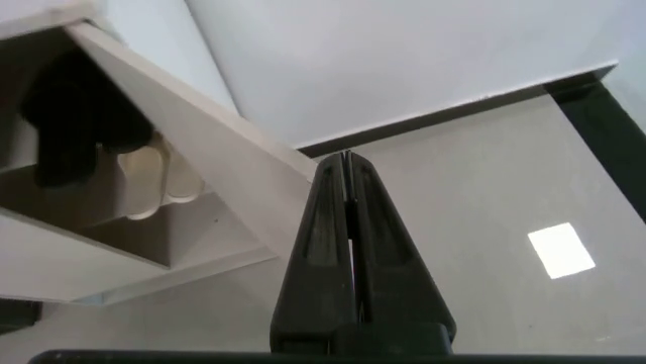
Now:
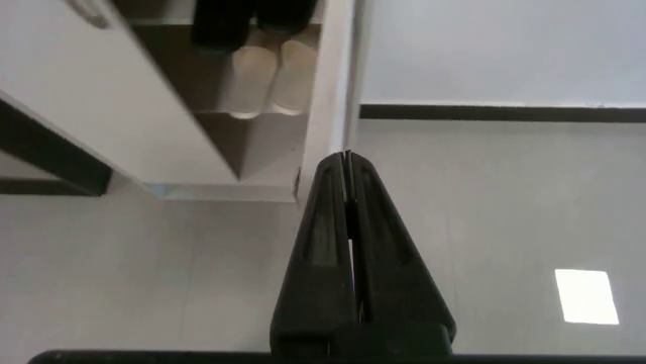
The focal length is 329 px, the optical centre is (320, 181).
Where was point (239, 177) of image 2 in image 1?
[169, 265]
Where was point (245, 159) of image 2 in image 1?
[170, 248]
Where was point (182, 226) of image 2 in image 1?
[129, 330]
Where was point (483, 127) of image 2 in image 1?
[393, 144]
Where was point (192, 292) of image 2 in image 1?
out of view
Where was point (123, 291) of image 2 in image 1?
out of view
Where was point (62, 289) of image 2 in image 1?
out of view
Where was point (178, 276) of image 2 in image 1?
out of view
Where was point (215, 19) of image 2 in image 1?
[58, 156]
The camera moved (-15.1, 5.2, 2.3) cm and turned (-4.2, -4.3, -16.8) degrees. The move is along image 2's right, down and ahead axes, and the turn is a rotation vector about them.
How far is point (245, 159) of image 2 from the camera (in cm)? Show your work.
In image 1: (170, 248)
Lens distortion: small
Without the rotation = (170, 248) rotated by (4.2, 4.3, 16.8) degrees = (191, 181)
Parallax in x = 191 - 245 = -54 px
Pixels from centre = 191 - 320 = -129 px
Depth = (focal length · move right - pixels from centre · move ahead) / parallax = (329 · (-15.1) - (-129) · 2.3) / (-54) = (-4967.9 - (-296.7)) / (-54) = -4671.2 / (-54) = 86.5 cm
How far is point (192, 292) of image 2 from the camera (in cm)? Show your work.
In image 1: out of view, so can't triangulate
Depth ≈ 90.6 cm
